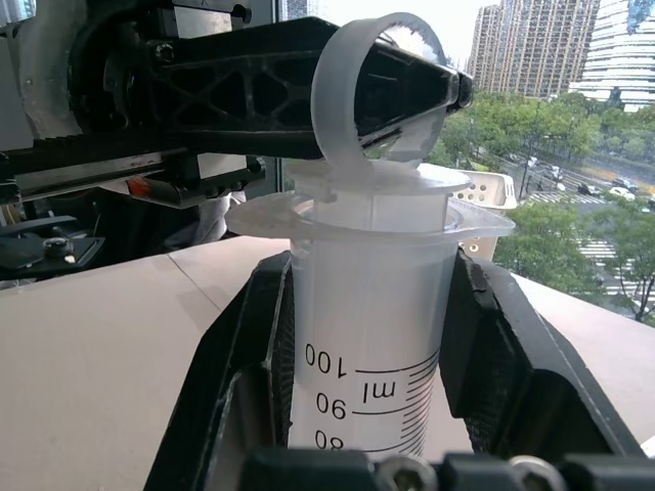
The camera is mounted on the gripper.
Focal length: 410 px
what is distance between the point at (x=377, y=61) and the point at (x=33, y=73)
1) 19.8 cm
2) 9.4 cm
2
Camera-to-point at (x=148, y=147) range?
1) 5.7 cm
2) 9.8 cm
2
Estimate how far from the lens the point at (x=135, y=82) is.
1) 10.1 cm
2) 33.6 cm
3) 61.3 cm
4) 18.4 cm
1
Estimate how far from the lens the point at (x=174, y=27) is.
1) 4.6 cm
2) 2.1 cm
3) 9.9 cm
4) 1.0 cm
3
